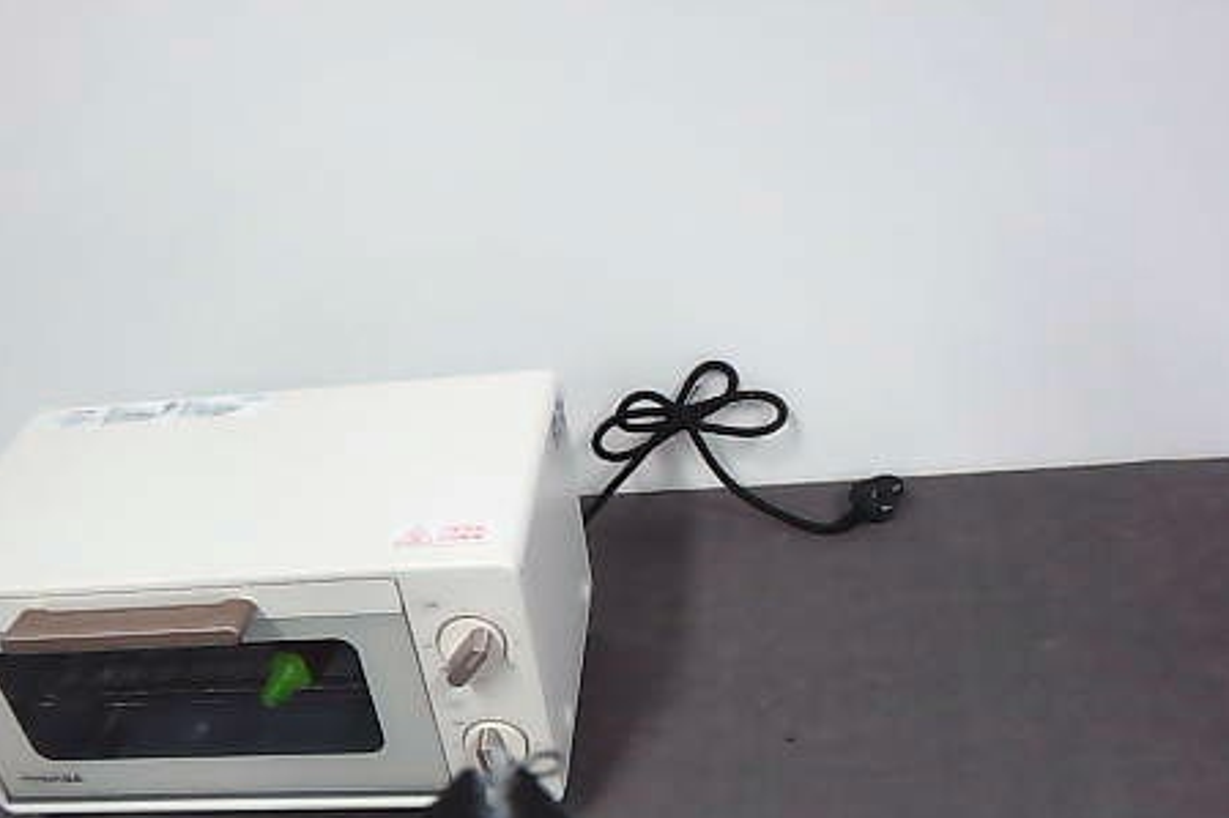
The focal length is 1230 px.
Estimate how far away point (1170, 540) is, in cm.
87.6
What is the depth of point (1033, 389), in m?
0.935
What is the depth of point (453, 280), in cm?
94.2
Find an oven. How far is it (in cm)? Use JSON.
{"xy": [244, 595], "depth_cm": 64.7}
